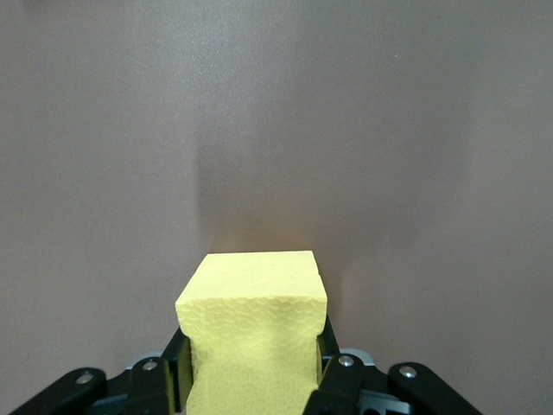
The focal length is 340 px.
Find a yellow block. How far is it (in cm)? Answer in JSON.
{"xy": [252, 307], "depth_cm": 12.6}
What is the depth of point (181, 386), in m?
0.123
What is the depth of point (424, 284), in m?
0.193
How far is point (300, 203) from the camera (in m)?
0.188
